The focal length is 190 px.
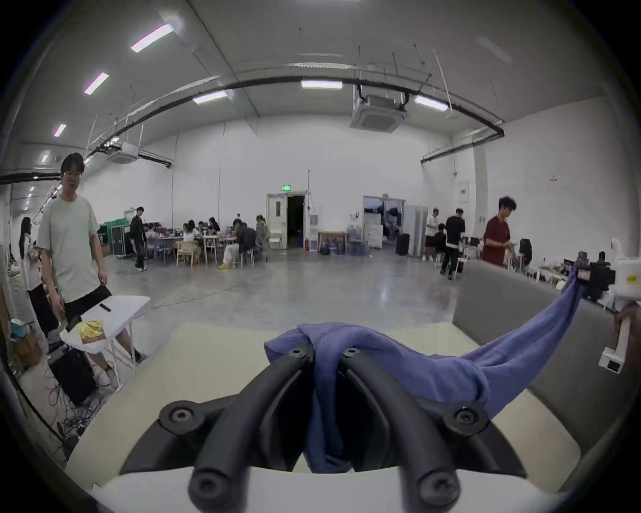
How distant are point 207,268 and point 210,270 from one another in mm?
268

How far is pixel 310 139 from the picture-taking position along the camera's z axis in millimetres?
6130

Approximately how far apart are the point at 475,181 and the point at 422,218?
2.92m

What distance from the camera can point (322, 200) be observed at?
6.62 meters

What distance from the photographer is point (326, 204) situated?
665.3 centimetres

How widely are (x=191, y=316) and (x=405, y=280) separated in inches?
156.50

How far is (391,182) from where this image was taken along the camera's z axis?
21.549 feet

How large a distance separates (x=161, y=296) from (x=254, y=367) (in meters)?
2.89

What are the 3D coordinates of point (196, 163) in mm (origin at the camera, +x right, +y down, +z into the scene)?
(-5014, -3763, 6007)

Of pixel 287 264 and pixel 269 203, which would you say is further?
pixel 269 203

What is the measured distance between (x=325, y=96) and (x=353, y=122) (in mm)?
2804

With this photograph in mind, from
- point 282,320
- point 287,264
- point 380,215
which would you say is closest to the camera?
point 282,320

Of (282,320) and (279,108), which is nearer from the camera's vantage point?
(282,320)

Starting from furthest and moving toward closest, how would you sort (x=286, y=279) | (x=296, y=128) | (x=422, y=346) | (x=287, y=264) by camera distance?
(x=296, y=128), (x=287, y=264), (x=286, y=279), (x=422, y=346)

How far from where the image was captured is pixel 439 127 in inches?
219.75

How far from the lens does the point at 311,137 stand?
610.7 centimetres

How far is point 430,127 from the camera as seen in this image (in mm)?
5794

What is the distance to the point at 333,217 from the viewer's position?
675.4 centimetres

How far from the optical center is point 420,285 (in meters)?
3.53

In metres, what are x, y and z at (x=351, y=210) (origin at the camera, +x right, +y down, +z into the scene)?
(1.104, -1.684, 6.735)

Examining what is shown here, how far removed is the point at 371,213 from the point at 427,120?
451.2 cm

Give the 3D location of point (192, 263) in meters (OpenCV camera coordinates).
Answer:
(-3.361, 0.161, 4.271)

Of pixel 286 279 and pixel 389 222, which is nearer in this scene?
pixel 286 279
